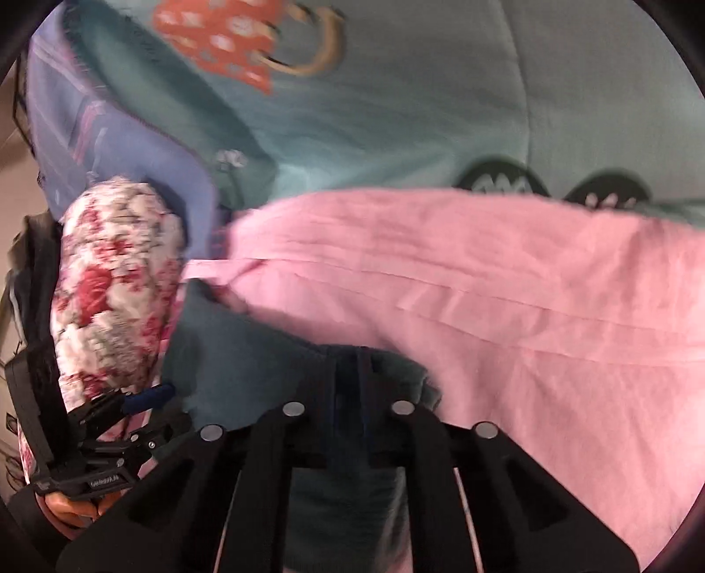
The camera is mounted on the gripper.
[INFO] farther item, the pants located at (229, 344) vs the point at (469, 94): the pants located at (229, 344)
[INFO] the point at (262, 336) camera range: 6.7 inches
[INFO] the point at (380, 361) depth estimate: 5.1 inches
